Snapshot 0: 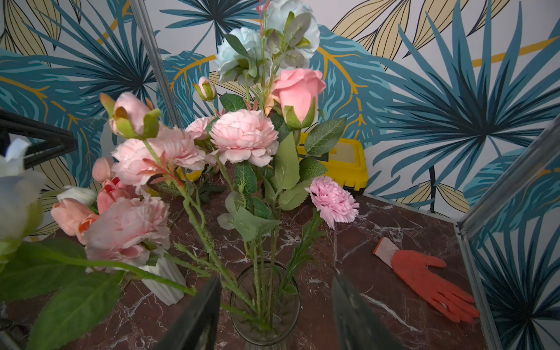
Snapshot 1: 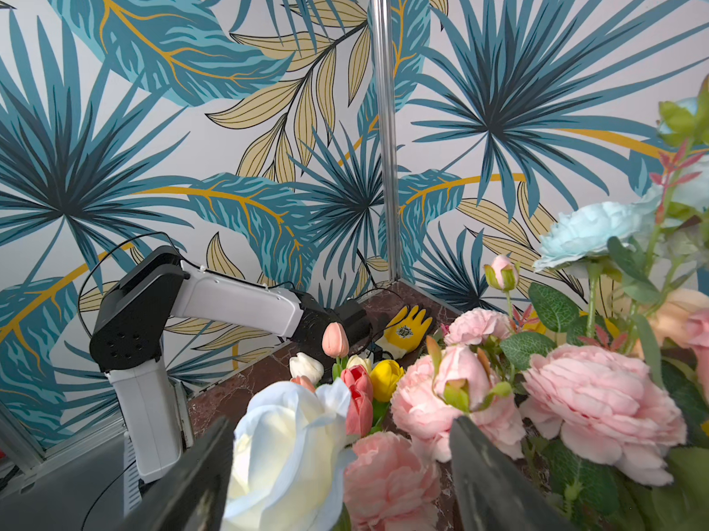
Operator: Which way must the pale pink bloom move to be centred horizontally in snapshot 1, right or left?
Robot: left
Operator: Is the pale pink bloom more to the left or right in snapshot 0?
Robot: left
